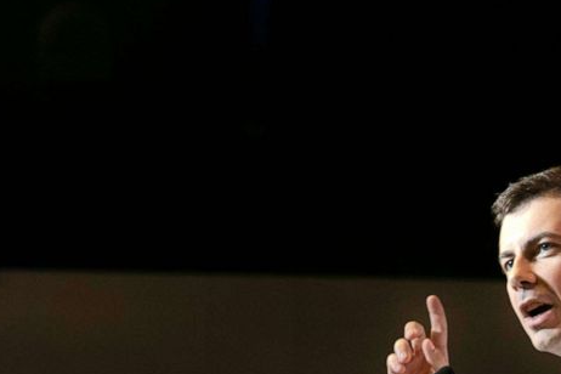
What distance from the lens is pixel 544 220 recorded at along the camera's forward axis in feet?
11.2

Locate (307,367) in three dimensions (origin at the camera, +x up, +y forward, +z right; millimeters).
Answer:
(-438, 6840, 66)

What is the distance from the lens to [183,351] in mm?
6870

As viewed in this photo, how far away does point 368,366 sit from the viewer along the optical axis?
6.85 m

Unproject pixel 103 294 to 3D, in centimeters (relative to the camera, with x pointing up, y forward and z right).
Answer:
(-26, 690, -43)

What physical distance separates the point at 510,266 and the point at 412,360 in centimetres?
27

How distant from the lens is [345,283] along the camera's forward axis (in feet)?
22.7

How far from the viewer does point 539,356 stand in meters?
6.77

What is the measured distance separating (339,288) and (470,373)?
1.31ft

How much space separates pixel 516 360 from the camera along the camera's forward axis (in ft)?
22.3

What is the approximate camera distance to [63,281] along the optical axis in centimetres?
693

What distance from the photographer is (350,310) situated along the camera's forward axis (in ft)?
22.6

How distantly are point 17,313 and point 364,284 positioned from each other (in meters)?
0.85

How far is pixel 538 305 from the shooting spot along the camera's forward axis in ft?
11.0

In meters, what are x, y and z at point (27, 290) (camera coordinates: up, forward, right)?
(-0.25, 6.90, -0.62)

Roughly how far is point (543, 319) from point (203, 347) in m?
3.55
